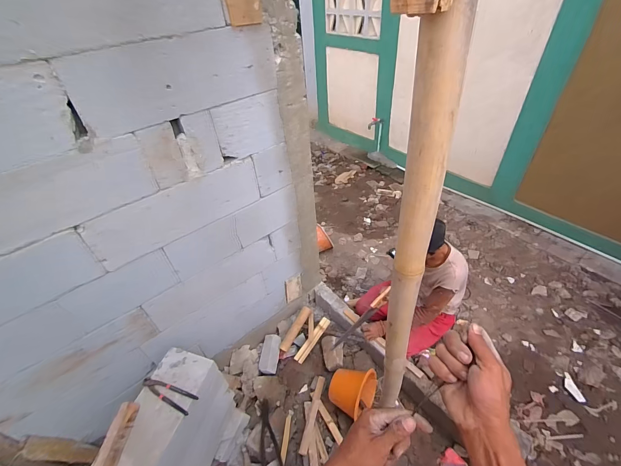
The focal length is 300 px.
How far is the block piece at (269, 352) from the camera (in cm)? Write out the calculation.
Opposite edges: (273, 334), (266, 375)
Actual span ≈ 23.3 cm
Apparent span = √((273 − 266)² + (375 − 334)²) = 42 px
Depth = focal length × actual span / apparent span = 300 × 23.3 / 42 = 166.4 cm
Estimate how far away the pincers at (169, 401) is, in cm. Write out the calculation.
Opposite edges: (142, 382), (188, 412)
Actual span ≈ 19.2 cm
Apparent span = √((188 − 142)² + (412 − 382)²) = 55 px
Depth = focal length × actual span / apparent span = 300 × 19.2 / 55 = 104.7 cm
